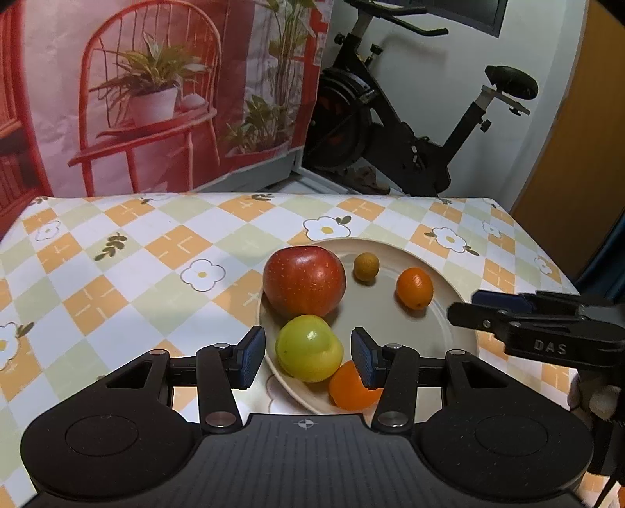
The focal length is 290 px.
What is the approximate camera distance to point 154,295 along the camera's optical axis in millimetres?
246

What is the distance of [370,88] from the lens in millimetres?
1044

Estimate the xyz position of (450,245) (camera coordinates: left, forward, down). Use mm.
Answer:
(-201, 374, -26)

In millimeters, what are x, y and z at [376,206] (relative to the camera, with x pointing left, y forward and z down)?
(-103, 418, -86)

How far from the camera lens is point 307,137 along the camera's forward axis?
1.308 metres

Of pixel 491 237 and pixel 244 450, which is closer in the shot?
pixel 244 450

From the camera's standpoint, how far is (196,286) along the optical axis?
0.263 metres

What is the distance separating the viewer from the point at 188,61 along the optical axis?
58.7 centimetres

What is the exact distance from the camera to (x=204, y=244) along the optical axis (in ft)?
0.998

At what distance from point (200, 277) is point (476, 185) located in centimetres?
140.9

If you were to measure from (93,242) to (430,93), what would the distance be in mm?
1420

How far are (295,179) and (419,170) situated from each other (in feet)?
1.946

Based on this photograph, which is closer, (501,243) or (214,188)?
(501,243)

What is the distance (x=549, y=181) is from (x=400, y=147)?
2.152ft

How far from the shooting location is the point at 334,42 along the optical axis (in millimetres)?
1013

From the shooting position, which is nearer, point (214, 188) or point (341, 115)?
point (214, 188)

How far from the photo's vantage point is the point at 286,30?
761 mm

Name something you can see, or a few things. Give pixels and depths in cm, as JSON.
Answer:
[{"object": "exercise bike", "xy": [410, 137], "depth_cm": 97.3}, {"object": "cream plate", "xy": [385, 324], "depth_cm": 25.8}, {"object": "yellow-green fruit", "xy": [309, 348], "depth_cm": 18.5}, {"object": "red apple", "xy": [304, 282], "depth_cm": 20.8}, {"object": "red printed backdrop", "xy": [156, 98], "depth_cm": 58.3}, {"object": "small brownish-green fruit", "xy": [366, 267], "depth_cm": 28.1}]
